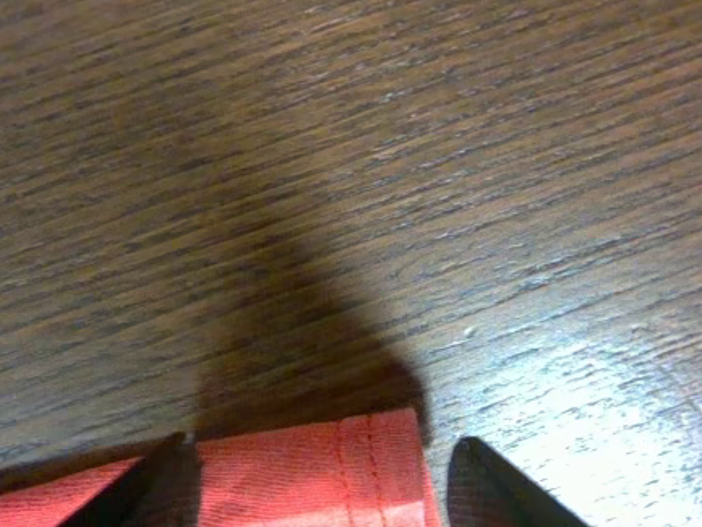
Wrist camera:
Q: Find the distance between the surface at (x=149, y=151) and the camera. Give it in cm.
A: Estimated at 8.9 centimeters.
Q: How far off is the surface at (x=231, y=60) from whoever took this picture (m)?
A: Close to 0.088 meters.
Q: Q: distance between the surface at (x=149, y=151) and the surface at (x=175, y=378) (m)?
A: 0.042 meters
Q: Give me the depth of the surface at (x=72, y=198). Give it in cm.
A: The camera is 8.8 centimeters from the surface at (x=72, y=198).
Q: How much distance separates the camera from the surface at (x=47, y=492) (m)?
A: Depth: 0.095 meters.
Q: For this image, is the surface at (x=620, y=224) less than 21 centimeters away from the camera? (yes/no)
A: Yes.
